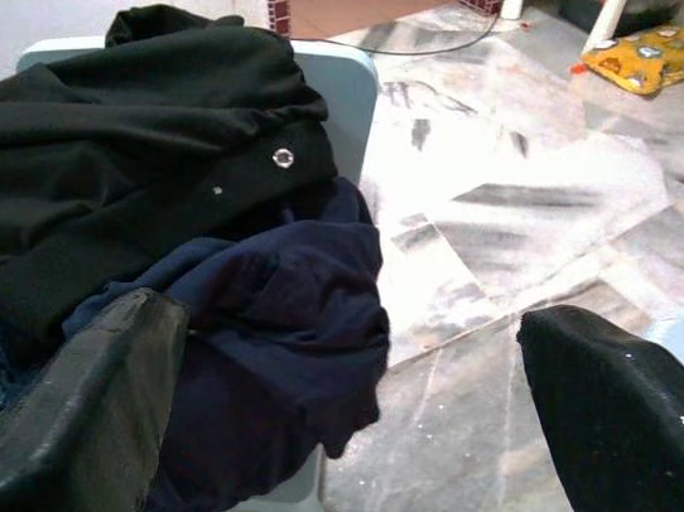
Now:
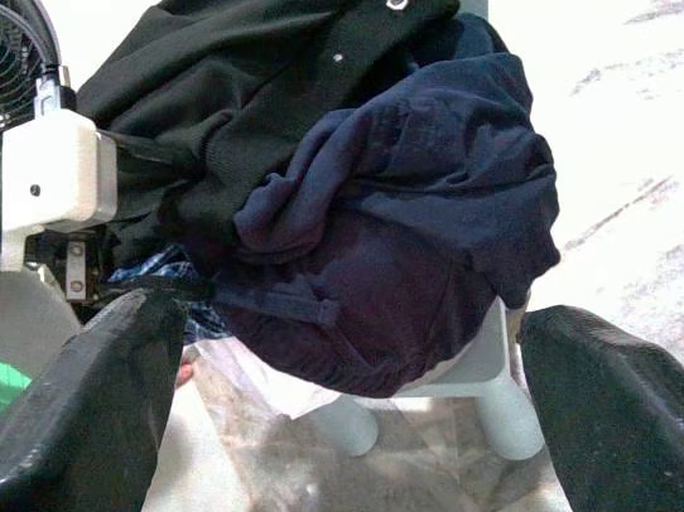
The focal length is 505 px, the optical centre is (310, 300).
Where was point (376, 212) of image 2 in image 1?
[224, 350]
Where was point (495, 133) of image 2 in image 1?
[346, 298]
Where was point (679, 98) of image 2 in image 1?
[487, 269]
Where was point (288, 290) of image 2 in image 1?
hidden
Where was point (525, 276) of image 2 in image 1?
[347, 432]
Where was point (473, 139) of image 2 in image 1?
[327, 301]
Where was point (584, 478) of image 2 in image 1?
on the gripper
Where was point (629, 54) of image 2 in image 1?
[458, 222]
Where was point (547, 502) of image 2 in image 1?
out of view
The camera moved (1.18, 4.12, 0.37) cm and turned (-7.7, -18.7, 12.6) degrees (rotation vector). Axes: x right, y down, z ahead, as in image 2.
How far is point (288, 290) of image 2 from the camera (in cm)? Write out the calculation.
Same point in image 1: hidden, so can't triangulate
Depth by eye: about 30.5 cm
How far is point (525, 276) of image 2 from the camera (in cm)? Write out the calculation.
Same point in image 1: (347, 432)
Lens distortion: small
Corrected for the turn = (347, 432) rotated by (7.7, 18.7, -12.6) degrees = (542, 339)
Shift in y = 339 - 276 = 63 px
Pixels from centre = 339 - 300 = 39 px
Depth = (focal length * move down - pixels from centre * move ahead) / shift = (505 * 4.12 - 39 * 0.37) / 63 = (2080.6 - 14.43) / 63 = 2066.17 / 63 = 32.8 cm
